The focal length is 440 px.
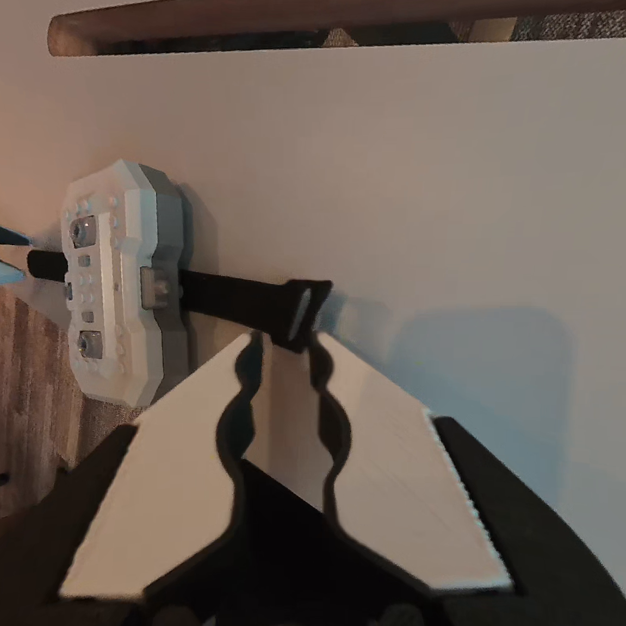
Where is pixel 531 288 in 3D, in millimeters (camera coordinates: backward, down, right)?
(-124, -5, 59)

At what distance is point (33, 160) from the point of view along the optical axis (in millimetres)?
302

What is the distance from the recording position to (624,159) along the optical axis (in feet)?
0.38

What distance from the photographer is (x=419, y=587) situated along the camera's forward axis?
59mm

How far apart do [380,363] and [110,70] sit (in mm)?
214

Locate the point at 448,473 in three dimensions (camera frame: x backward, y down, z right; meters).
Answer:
(-0.081, 0.031, 0.026)

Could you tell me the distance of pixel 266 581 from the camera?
0.17m

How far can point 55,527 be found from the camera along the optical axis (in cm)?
6.5

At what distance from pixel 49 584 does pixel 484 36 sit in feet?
0.56

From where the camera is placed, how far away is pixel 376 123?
154 mm

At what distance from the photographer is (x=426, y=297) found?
14.1cm

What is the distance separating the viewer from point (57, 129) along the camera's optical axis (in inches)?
11.08

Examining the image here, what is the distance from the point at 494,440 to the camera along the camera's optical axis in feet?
0.42

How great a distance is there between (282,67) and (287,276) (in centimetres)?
7.5

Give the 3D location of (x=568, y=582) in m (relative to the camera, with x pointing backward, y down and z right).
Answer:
(-0.061, 0.040, 0.038)
